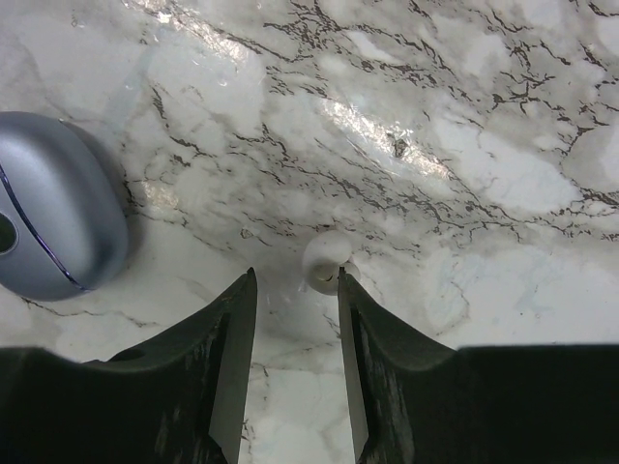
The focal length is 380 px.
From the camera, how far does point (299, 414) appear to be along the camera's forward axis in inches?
7.35

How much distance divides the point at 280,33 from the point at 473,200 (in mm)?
102

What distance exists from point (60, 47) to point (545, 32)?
0.174 meters

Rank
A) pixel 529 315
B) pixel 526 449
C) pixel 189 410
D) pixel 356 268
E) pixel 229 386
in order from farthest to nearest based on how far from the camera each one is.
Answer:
1. pixel 529 315
2. pixel 356 268
3. pixel 229 386
4. pixel 189 410
5. pixel 526 449

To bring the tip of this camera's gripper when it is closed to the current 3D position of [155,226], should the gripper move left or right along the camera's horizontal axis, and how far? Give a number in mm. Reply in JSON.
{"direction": "left", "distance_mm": 55}

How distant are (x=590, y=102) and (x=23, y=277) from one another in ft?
0.725

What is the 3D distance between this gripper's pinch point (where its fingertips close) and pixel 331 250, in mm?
22

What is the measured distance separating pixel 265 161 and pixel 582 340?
18.5 centimetres

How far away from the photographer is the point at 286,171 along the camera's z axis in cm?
14.8

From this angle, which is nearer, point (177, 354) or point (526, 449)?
point (526, 449)

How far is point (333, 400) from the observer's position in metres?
0.187

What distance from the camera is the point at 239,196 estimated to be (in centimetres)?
14.8

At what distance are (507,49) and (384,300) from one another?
11.2 cm

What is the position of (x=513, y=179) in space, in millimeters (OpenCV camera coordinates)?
(86, -23, 161)

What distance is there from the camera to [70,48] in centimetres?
12.5

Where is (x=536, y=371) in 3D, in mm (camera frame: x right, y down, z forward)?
(19, 12, 32)

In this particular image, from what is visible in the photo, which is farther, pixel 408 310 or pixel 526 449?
pixel 408 310

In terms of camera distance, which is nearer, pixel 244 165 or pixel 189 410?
pixel 189 410

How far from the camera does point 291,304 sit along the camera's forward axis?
0.546 ft

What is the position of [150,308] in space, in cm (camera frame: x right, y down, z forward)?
(-6.8, 3.1, 15.9)

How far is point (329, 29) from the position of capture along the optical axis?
0.133m

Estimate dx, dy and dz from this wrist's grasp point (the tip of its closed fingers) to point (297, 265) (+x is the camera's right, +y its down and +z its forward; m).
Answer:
(0.000, -0.006, 0.012)

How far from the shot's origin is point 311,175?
149mm

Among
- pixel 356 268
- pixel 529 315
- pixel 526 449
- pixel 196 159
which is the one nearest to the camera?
pixel 526 449

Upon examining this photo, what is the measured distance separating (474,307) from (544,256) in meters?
0.040

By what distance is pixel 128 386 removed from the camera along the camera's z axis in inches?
1.88

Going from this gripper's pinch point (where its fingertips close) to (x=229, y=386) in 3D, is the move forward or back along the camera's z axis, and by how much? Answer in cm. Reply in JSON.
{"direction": "back", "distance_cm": 4.8}
